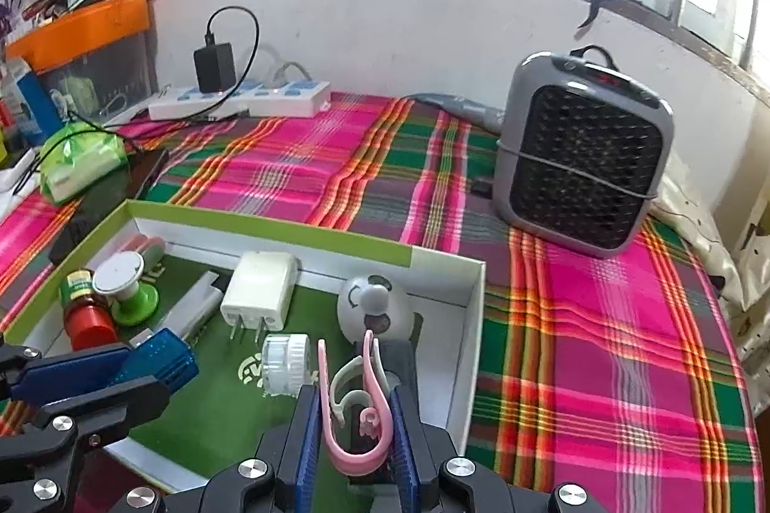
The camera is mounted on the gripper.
Is the width of the white charger greater than 6 cm? Reply YES or NO.
NO
In this photo, with respect to the grey fan heater, does the white charger appear left or right?
left
In the photo, compared with the pink clip, is the white charger down or up?
up
Horizontally in the photo, is the path from the grey fan heater to the pink clip to the right or to the left?
left
